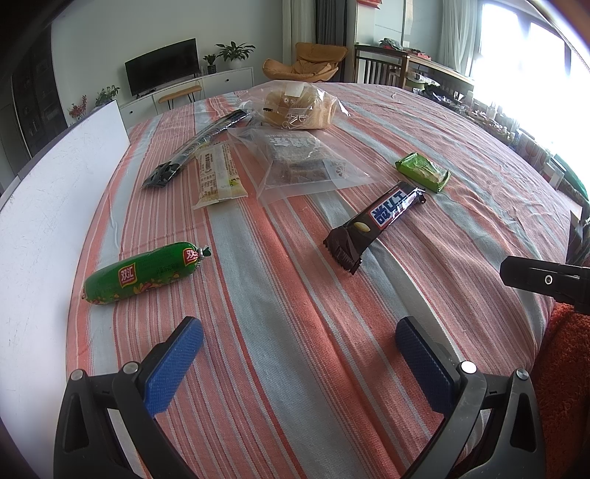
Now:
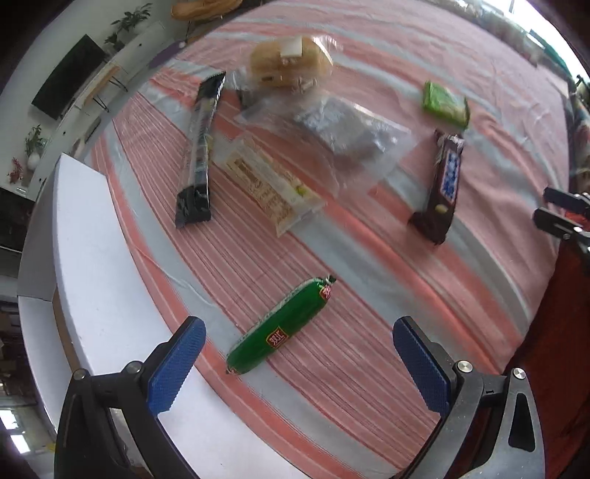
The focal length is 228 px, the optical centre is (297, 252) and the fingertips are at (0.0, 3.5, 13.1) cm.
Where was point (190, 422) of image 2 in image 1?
[24, 328]
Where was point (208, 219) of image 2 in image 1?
[162, 187]
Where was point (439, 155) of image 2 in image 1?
[387, 194]
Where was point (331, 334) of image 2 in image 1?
[177, 314]
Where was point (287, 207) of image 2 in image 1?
[214, 189]
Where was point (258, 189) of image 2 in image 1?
[205, 173]
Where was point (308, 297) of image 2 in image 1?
[172, 252]
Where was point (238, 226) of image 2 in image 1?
[177, 198]
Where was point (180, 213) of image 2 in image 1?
[149, 177]
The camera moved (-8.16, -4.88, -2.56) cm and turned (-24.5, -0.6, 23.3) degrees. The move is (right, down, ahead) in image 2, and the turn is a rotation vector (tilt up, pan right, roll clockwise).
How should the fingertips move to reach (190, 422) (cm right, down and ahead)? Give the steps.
Same point in image 1: (24, 328)
Lens distortion: too large to triangulate
Estimated depth ≈ 14.6 cm
Right of the camera ≈ -9.7 cm
Down from the camera ≈ 15.4 cm
From the fingertips = (right, down, depth) - fingertips = (-9.7, 15.4, 14.6) - (0.0, 3.5, 13.1) = (-9.7, 11.9, 1.5) cm
Between the fingers? no
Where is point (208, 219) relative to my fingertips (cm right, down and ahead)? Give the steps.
Same point in image 1: (162, 187)
Lens distortion: too large to triangulate
Estimated depth ≈ 18.3 cm
Right of the camera ≈ -7.6 cm
Down from the camera ≈ -2.8 cm
From the fingertips = (right, down, depth) - fingertips = (-7.6, -2.8, 18.3) - (0.0, 3.5, 13.1) = (-7.6, -6.3, 5.2) cm
Between the fingers? no
